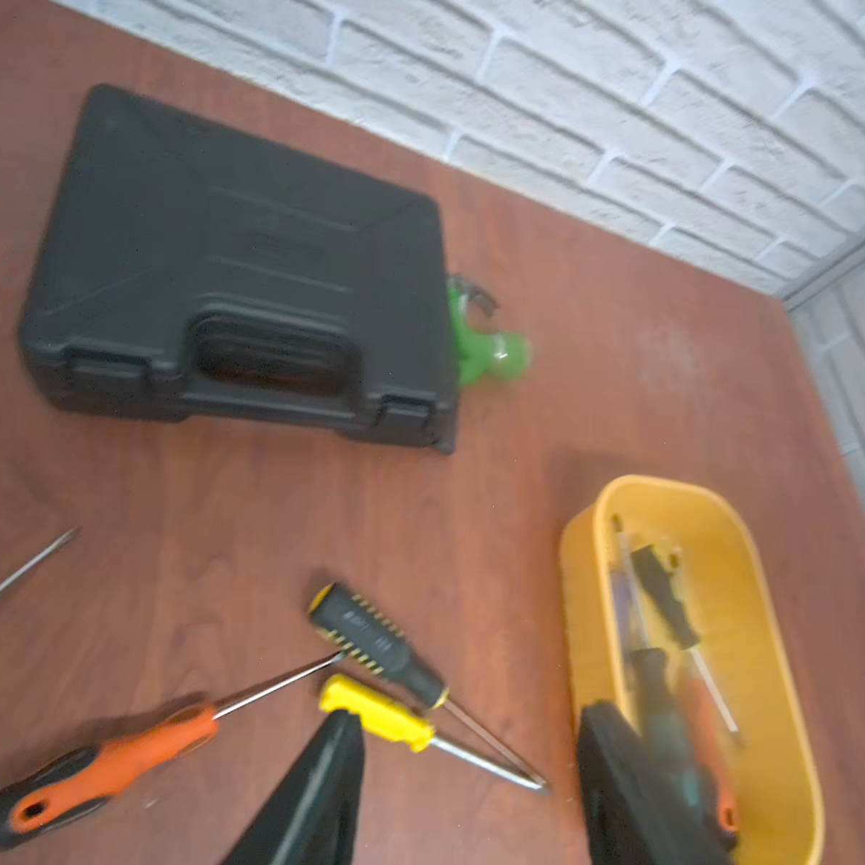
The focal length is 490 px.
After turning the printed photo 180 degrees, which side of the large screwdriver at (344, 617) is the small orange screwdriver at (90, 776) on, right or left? right
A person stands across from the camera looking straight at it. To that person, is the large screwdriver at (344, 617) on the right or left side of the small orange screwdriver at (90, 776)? left
